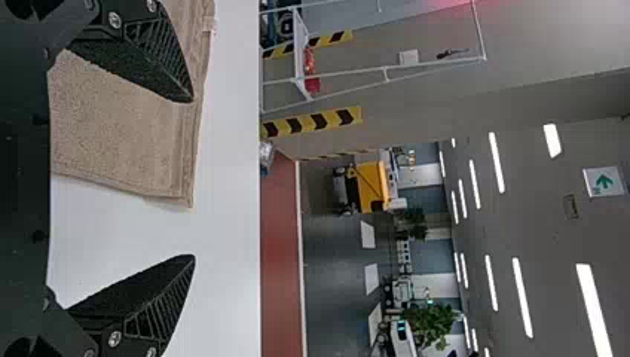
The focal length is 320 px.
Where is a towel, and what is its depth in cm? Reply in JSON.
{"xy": [125, 133], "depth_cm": 31.5}
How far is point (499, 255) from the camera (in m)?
6.61
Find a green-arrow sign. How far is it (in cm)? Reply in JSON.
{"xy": [605, 182], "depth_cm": 248.6}
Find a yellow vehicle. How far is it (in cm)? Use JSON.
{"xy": [361, 189], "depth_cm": 473.5}
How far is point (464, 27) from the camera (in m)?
2.13
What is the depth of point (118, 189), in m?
0.31
